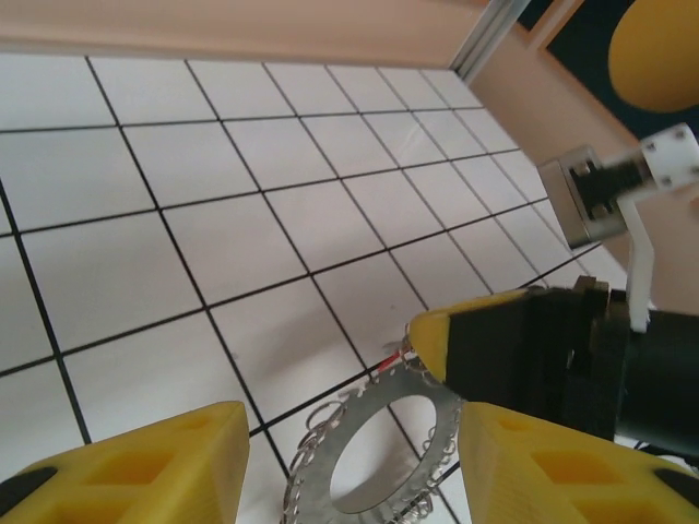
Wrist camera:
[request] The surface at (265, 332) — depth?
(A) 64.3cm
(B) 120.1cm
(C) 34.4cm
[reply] (C)
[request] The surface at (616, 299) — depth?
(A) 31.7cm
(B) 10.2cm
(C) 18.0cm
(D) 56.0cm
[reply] (C)
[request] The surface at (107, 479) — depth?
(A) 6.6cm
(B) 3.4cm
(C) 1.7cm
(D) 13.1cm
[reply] (A)
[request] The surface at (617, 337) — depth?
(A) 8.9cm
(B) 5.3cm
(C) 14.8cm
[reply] (C)
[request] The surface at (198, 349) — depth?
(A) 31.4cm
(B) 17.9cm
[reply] (A)
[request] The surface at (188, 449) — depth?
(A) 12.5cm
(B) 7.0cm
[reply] (B)
